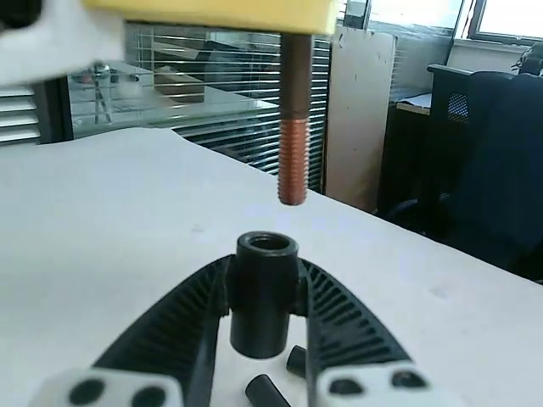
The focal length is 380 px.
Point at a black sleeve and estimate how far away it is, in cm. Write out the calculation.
Position in the image: (264, 292)
Endpoints: (260, 359), (264, 232)
Span in pixels = √((264 − 260)² + (359 − 232)²) = 127 px
Actual span ≈ 4.2 cm
Depth = focal length × actual span / span in pixels = 380 × 4.2 / 127 = 12.6 cm
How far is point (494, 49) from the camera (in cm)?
228.4
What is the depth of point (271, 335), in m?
0.124
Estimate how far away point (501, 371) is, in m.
0.308
